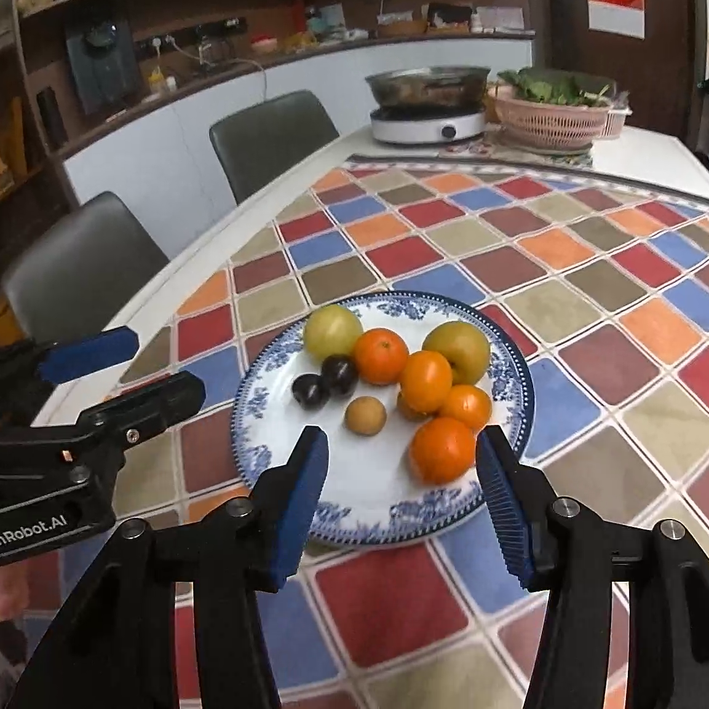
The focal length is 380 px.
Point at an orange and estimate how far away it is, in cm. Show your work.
Position in the image: (380, 355)
Endpoints: (366, 381), (391, 331)
Apparent size = √((391 - 366)² + (381 - 331)²) = 56 px
Physical size ≈ 4.0 cm
Distance = focal length · physical size / apparent size = 380 · 4.0 / 56 = 27.1 cm
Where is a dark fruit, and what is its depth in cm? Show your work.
Position in the image: (308, 388)
Endpoints: (300, 375), (319, 408)
Apparent size = √((319 - 300)² + (408 - 375)²) = 38 px
Physical size ≈ 2.7 cm
Distance = focal length · physical size / apparent size = 380 · 2.7 / 38 = 27.0 cm
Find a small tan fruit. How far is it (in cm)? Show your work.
Position in the image: (366, 413)
Endpoints: (346, 409), (385, 422)
Apparent size = √((385 - 346)² + (422 - 409)²) = 41 px
Physical size ≈ 2.7 cm
Distance = focal length · physical size / apparent size = 380 · 2.7 / 41 = 25.0 cm
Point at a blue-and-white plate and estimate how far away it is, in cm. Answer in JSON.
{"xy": [373, 502], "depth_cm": 21.2}
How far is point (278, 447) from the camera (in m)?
0.25
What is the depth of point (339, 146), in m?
0.77
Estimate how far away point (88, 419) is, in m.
0.09
